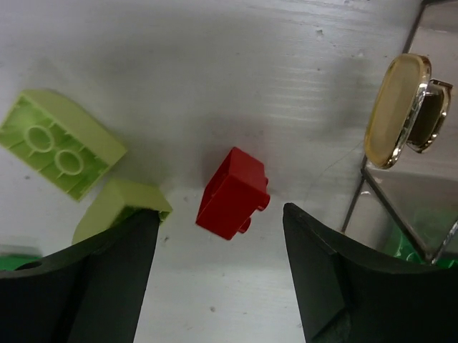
To avoid crossing, the arm entering from the image's left edge should take which object, the gold latch at column 397, row 111 or the loose red lego at column 232, row 193?
[A] the gold latch [B] the loose red lego
Answer: B
In the camera image, which way should you move to go from the loose red lego at column 232, row 193 toward the gold latch at column 397, row 111, right or left?
[A] left [B] right
Answer: B
Which of the gold latch at column 397, row 111 or the loose red lego at column 232, row 193 sits with a smaller gap to the image's upper border?
[A] the loose red lego [B] the gold latch
Answer: B
